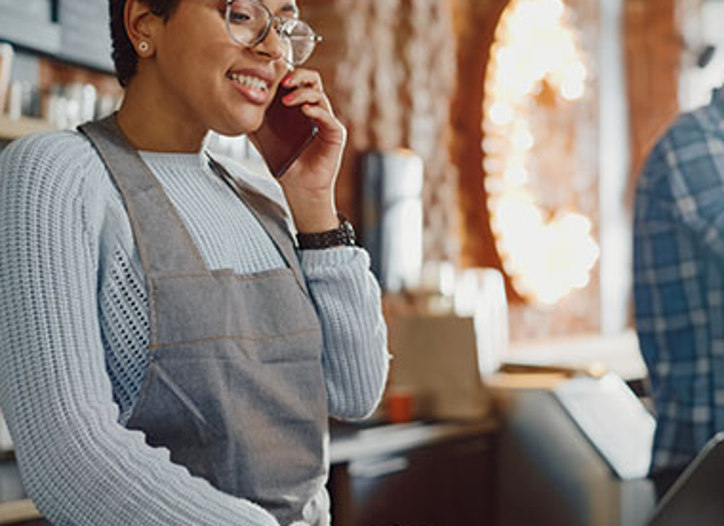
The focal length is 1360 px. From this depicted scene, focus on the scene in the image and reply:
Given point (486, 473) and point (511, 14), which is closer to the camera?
point (486, 473)

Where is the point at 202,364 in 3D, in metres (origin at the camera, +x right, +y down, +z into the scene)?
(-0.18, 0.12, 1.60)

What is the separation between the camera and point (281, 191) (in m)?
1.95

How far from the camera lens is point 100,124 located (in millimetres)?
1693

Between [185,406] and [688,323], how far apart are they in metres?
1.46

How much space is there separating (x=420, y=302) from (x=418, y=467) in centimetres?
80

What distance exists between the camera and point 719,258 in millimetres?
2677

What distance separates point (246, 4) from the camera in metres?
1.68

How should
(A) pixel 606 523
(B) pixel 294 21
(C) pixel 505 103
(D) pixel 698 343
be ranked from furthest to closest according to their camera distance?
(C) pixel 505 103, (A) pixel 606 523, (D) pixel 698 343, (B) pixel 294 21

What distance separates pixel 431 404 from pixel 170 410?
2.87 metres

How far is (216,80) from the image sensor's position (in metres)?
1.67

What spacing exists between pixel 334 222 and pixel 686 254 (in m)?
1.12

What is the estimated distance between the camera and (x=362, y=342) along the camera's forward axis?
1851mm

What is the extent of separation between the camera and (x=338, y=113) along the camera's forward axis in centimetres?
429

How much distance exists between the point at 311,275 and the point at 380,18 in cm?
289

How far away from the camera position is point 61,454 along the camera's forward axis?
1.43m

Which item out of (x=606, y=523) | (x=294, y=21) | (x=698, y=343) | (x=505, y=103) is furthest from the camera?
(x=505, y=103)

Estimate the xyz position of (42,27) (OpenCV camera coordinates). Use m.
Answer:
(-0.79, -0.58, 3.43)

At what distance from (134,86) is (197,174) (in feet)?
0.44

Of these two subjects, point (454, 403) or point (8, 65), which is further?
point (454, 403)

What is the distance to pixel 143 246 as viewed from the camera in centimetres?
159

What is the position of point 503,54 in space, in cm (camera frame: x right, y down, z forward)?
(61, -90, 583)
